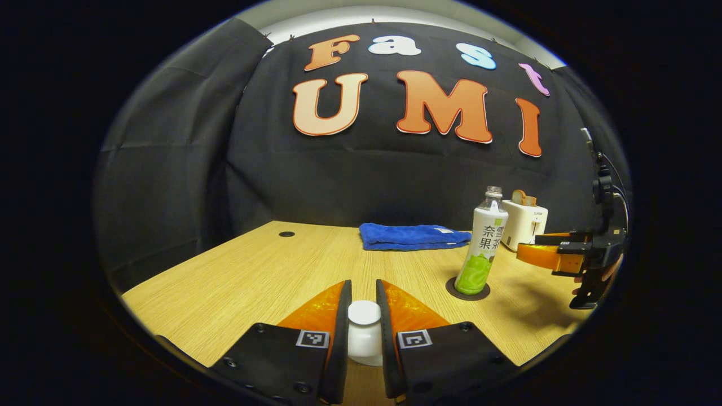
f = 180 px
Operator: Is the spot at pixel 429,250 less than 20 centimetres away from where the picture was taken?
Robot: no
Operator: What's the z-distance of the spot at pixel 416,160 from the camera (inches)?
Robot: approx. 24.2 inches
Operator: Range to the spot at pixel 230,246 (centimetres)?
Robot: approx. 44.6 centimetres
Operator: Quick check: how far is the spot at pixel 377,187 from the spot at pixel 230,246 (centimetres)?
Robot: approx. 56.5 centimetres
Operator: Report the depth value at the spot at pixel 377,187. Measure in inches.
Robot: approx. 26.3 inches
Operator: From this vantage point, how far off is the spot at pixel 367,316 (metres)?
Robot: approx. 0.093 metres
